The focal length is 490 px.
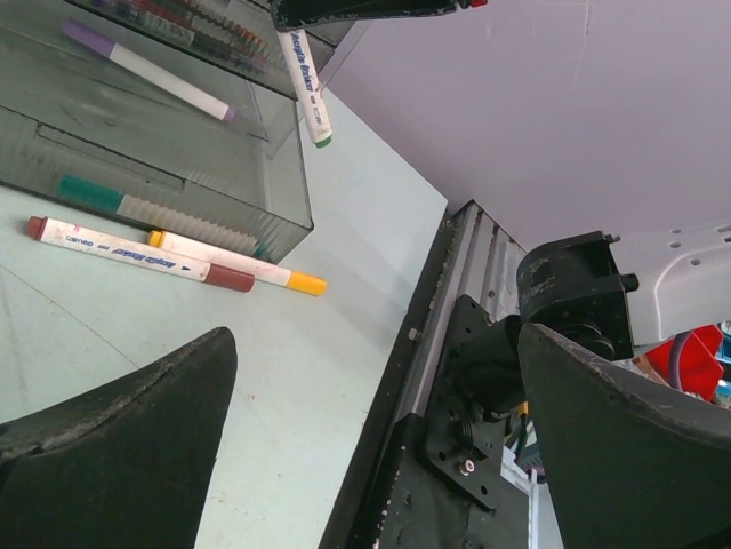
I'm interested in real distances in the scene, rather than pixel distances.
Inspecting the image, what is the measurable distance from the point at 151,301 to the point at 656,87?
549mm

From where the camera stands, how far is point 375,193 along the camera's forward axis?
502 mm

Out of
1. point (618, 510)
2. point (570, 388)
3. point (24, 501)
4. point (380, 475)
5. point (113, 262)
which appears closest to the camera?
point (24, 501)

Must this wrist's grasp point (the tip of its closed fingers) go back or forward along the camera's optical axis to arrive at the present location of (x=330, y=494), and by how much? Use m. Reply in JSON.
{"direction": "forward", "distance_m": 0.123}

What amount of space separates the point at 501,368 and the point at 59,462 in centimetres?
32.5

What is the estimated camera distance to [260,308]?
1.050 feet

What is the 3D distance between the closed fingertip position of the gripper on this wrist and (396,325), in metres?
0.254

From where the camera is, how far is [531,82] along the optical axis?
0.559m

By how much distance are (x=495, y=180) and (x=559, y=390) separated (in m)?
0.554

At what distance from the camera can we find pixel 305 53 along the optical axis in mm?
238

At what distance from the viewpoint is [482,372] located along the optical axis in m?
0.368

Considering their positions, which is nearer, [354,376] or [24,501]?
[24,501]

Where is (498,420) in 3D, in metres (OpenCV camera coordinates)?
(0.105, 0.115, 0.383)

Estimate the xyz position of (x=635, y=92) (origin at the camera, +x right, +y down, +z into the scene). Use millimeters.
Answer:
(300, -202, 532)

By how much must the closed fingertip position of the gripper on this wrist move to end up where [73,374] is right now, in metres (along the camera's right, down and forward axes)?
(-0.137, 0.028, 0.078)

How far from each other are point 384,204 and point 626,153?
11.96 inches

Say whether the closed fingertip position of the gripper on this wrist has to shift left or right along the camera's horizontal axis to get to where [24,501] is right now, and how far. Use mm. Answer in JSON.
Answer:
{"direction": "left", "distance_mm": 47}

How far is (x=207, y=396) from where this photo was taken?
0.126 m

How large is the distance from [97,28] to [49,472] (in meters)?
0.365

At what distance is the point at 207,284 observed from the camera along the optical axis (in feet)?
1.000

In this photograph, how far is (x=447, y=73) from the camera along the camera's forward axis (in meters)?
0.581

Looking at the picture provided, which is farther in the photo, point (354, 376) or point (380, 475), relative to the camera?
point (354, 376)

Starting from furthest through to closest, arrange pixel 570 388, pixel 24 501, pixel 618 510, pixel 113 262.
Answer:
pixel 113 262 > pixel 570 388 > pixel 618 510 > pixel 24 501

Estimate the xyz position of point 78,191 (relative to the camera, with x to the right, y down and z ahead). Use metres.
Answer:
(-0.152, -0.044, 0.264)

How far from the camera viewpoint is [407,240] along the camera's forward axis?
49.1 cm

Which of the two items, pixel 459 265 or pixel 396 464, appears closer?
pixel 396 464

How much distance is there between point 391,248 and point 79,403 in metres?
0.382
